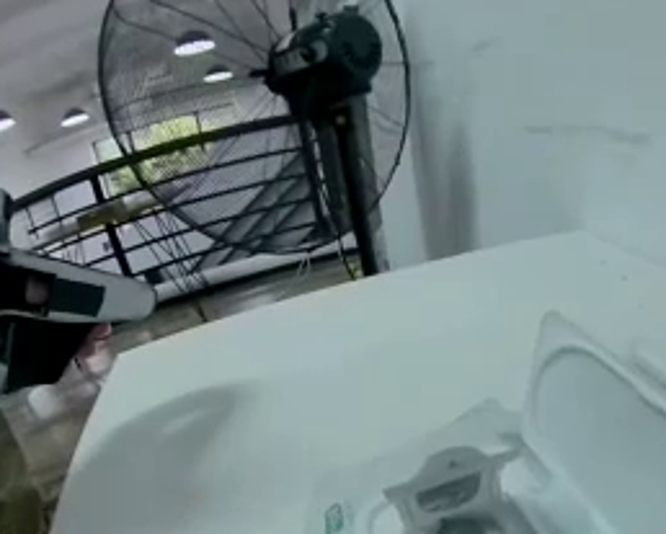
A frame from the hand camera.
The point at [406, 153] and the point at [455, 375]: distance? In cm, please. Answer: 103.1 cm
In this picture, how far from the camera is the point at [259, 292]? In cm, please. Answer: 269.9 cm
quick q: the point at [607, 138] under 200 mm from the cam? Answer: no
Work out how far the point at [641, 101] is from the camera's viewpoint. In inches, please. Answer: 12.8 in
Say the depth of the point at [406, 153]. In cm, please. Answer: 118.9 cm
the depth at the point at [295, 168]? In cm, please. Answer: 289.3 cm
